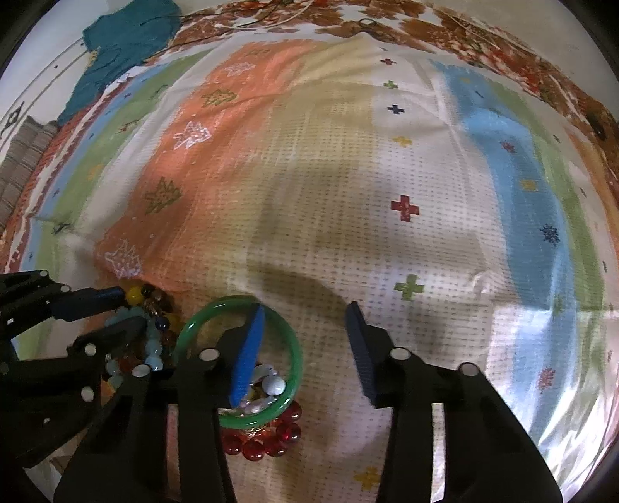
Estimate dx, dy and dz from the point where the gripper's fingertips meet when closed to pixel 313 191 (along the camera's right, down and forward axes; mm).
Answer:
(2, -76, 22)

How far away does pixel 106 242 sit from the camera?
0.14 meters

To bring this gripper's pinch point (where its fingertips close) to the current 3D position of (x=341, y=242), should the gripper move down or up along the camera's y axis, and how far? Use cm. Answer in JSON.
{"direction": "up", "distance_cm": 4.3}

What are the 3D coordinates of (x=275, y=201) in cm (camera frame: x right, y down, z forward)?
(-2.1, -3.3, 14.6)

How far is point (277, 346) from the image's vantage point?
120 millimetres

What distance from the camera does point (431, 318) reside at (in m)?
0.11

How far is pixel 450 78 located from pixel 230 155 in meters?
0.31

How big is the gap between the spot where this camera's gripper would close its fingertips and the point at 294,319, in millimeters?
11

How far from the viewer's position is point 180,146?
0.599 ft

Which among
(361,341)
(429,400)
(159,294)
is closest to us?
(429,400)

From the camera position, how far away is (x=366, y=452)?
0.09 m

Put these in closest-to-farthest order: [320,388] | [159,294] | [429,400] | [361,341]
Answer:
[429,400] < [361,341] < [320,388] < [159,294]

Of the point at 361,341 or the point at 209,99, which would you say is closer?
the point at 361,341

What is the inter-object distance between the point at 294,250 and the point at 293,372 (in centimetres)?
6.3

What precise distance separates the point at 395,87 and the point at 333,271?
219mm

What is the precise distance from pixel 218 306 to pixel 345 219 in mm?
89

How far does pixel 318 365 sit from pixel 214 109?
246 mm

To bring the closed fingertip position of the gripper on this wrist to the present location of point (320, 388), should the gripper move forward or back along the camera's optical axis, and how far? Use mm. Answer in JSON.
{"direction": "back", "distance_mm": 20}

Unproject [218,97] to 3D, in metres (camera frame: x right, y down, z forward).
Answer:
(-0.099, -0.172, 0.208)

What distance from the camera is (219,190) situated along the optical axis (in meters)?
0.16

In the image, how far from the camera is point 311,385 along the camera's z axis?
110 mm

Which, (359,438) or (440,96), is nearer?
(359,438)

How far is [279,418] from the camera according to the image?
101 millimetres

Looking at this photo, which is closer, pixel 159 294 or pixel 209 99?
pixel 159 294

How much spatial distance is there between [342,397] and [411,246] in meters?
0.09

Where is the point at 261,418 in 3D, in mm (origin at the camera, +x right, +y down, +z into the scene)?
(-23, 78, 92)

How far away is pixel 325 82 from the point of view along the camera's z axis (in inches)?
8.11
